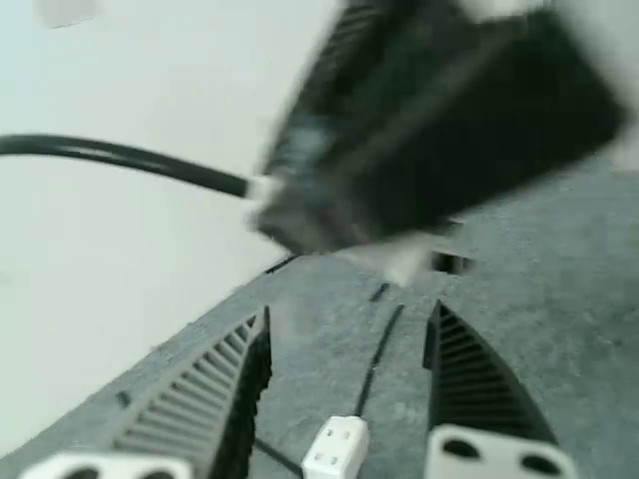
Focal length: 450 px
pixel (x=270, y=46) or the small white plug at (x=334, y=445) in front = the small white plug at (x=334, y=445)
